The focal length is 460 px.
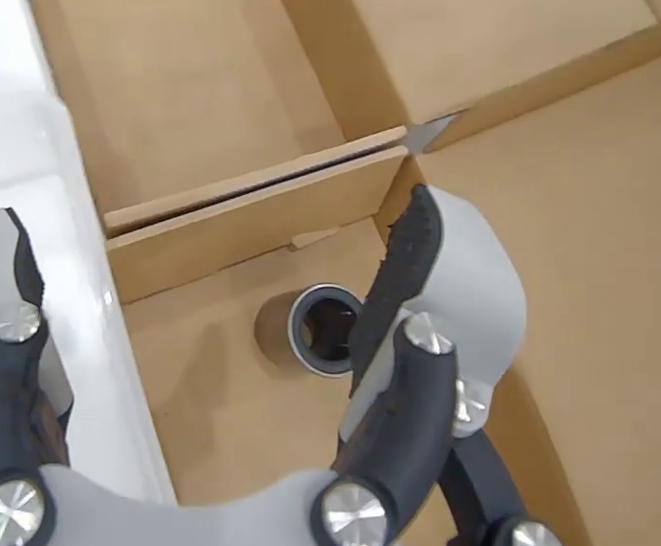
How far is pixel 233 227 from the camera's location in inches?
10.67

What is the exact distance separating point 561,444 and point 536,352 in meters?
0.052

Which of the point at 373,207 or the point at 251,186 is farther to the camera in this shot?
the point at 373,207

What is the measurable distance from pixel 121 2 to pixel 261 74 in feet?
0.413

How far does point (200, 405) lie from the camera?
0.302 m

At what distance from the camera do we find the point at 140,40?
0.310 metres

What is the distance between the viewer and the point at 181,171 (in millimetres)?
313

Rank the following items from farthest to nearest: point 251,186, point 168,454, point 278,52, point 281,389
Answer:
point 278,52, point 281,389, point 168,454, point 251,186

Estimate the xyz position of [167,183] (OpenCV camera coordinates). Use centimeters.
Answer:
(-11.5, -6.2, 30.8)

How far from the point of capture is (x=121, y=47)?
11.99 inches

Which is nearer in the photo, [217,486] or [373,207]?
[217,486]

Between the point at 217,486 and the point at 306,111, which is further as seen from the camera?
the point at 306,111

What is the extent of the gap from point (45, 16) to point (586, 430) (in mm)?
449

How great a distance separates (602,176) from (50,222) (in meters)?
0.339

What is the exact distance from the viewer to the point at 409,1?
31.2 centimetres

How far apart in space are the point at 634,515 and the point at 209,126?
0.348 metres

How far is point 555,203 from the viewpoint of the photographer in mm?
293

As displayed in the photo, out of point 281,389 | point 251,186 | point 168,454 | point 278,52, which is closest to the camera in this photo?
point 251,186

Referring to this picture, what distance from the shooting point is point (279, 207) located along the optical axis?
27.9 centimetres

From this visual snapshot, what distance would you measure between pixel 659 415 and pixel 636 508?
0.173 feet

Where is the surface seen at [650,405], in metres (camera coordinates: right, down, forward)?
(0.169, 0.070, 0.295)

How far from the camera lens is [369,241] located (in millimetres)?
356

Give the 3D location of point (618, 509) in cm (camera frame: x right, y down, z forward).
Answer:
(15.5, 12.8, 30.2)
